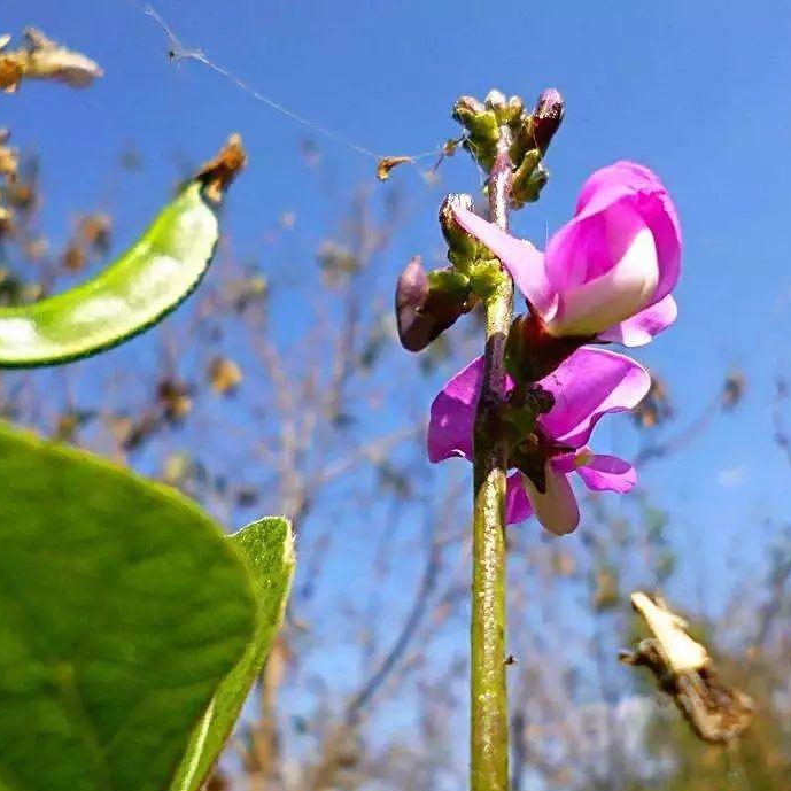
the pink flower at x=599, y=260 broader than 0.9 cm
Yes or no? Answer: yes
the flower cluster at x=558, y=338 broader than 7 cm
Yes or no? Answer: no
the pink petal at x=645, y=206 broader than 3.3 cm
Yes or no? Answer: no
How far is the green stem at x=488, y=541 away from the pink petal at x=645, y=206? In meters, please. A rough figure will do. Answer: 0.05
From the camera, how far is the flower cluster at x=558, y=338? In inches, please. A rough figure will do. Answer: 7
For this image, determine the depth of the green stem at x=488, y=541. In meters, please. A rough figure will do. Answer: 0.16
